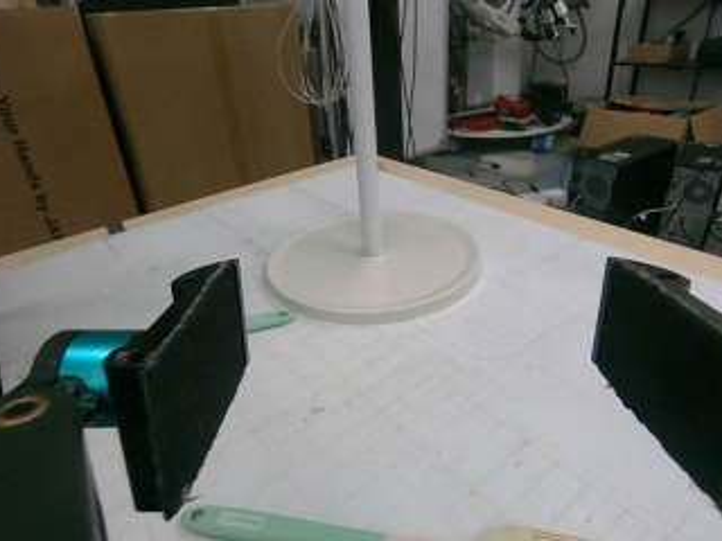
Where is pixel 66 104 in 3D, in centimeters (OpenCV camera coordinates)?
(-95.8, -54.0, 160.0)

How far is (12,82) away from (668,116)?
2707 millimetres

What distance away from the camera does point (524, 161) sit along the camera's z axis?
2788 millimetres

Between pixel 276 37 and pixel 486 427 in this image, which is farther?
pixel 276 37

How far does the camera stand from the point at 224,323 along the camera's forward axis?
0.303 feet

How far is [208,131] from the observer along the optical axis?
1.849 m

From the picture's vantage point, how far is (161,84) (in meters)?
1.693

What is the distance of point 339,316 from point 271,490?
6.25 inches

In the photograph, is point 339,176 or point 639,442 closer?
point 639,442

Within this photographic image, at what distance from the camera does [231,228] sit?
0.595 m

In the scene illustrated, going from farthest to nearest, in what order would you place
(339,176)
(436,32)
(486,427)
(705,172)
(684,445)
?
(436,32)
(705,172)
(339,176)
(486,427)
(684,445)

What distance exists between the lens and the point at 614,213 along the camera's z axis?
5.390 feet

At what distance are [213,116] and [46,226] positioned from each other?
2.287 ft

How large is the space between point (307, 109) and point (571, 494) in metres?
2.039

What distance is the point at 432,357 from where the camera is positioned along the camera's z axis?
1.171 feet

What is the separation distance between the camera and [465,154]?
2.968 metres

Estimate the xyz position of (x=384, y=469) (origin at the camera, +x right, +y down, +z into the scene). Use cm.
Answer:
(1.3, 11.3, 27.5)
